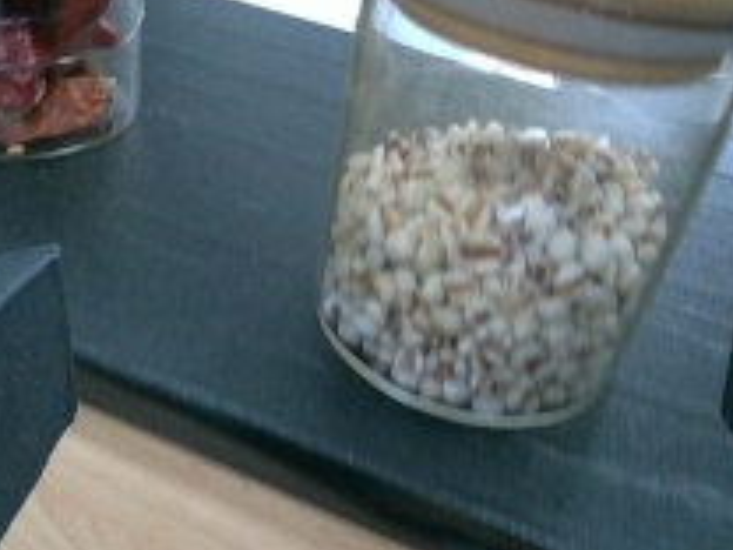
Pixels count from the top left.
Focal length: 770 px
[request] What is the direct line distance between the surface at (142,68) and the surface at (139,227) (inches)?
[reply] 3.5 inches.
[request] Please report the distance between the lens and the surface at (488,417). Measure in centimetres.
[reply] 13.5 centimetres.
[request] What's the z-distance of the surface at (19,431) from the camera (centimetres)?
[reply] 8.1 centimetres.
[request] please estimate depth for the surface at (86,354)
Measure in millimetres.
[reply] 138 millimetres.
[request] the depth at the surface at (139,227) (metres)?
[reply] 0.170 metres.
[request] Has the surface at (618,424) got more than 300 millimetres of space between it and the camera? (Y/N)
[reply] N.
